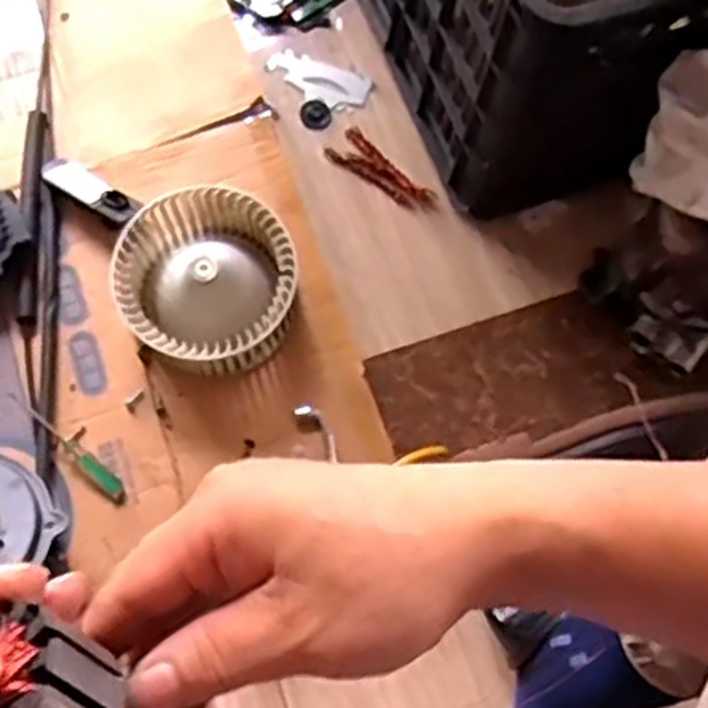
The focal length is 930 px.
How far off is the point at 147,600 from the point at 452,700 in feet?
1.656

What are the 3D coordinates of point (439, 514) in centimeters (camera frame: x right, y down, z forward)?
(2.5, 4.7, 27.3)

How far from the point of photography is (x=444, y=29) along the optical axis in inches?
30.06

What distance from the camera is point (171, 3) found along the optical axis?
874mm

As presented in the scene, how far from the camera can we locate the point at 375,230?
85.4 cm

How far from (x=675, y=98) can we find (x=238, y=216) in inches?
13.60

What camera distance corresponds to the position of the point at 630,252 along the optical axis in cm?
79.0

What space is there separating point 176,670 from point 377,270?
1.948 ft

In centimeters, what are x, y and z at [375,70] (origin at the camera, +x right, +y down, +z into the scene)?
(2.1, -27.6, 90.5)

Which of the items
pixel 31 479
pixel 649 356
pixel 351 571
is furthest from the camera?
pixel 649 356

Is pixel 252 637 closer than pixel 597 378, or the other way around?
pixel 252 637

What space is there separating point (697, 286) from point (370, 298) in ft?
0.884

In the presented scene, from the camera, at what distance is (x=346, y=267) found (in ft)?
2.735

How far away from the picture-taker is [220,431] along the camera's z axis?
76.1 cm

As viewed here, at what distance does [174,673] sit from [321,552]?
5.9 centimetres

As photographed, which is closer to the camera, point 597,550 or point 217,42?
point 597,550

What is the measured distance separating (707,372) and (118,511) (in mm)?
502

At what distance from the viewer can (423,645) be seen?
0.268 meters

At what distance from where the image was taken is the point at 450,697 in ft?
2.372

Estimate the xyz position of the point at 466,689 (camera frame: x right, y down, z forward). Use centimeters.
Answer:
(8.7, 26.1, 72.6)

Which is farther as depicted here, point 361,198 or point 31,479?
point 361,198

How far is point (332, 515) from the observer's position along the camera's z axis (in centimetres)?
26.9

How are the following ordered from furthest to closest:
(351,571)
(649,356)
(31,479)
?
(649,356) → (31,479) → (351,571)
